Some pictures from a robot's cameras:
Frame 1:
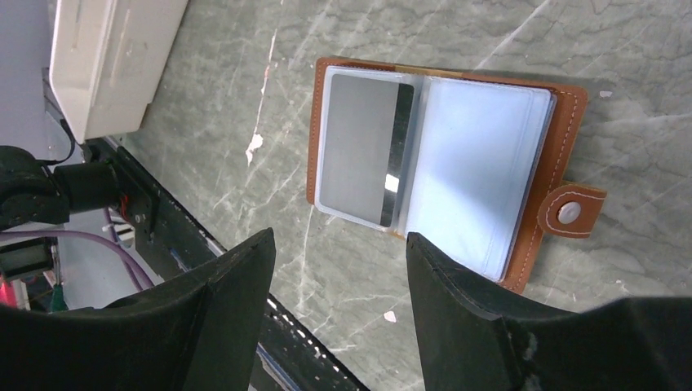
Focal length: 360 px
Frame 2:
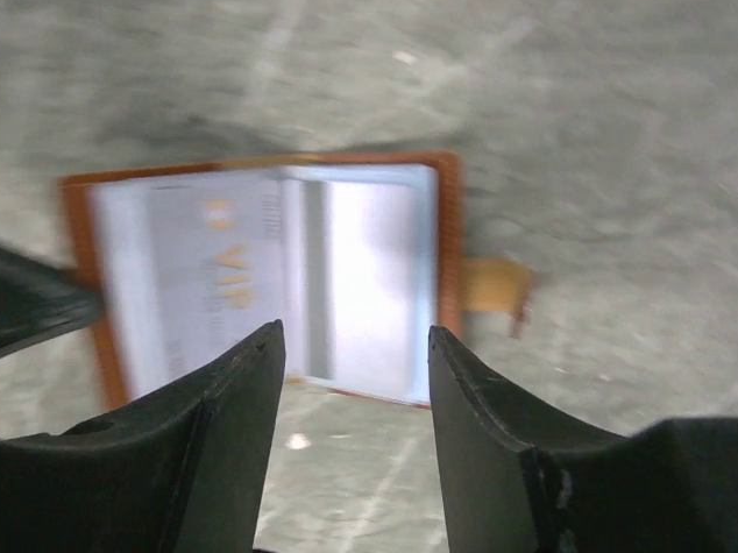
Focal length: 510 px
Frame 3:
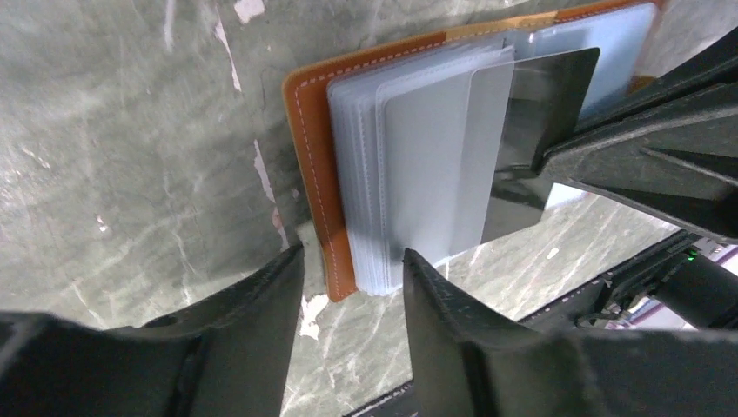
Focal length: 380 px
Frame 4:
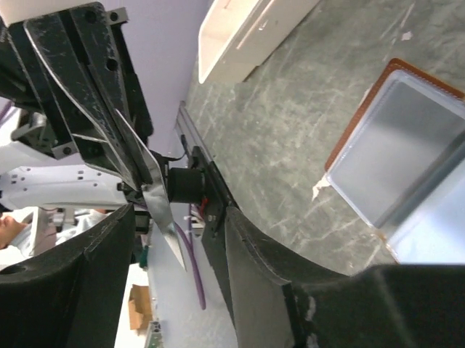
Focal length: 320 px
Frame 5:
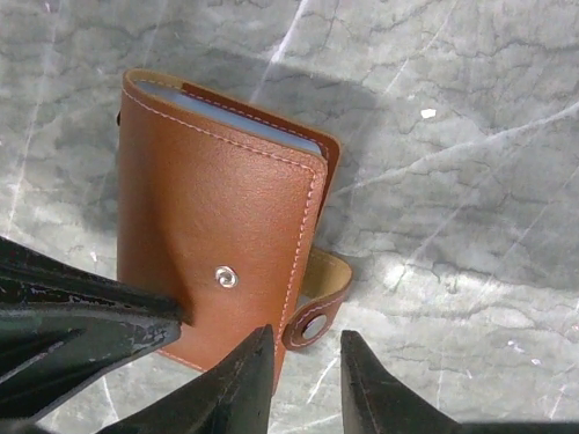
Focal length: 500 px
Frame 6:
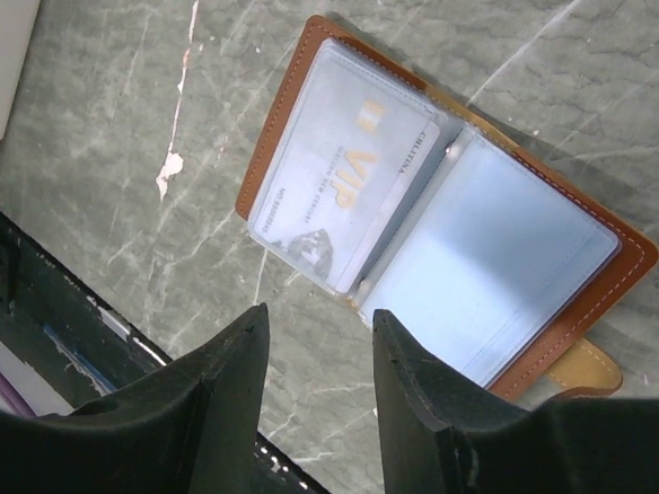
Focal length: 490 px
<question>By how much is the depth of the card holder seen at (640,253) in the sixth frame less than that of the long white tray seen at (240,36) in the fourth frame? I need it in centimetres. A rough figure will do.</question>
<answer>20</answer>
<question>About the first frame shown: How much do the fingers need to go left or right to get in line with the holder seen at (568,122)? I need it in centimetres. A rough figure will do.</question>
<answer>right: 10</answer>
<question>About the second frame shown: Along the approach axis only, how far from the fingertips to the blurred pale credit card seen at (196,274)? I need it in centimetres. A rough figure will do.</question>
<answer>4</answer>
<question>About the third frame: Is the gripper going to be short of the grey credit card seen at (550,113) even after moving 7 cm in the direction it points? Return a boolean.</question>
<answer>False</answer>
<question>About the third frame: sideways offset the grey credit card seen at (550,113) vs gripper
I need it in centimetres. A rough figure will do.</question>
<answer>right: 8</answer>
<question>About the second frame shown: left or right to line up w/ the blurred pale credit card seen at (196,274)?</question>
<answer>left</answer>
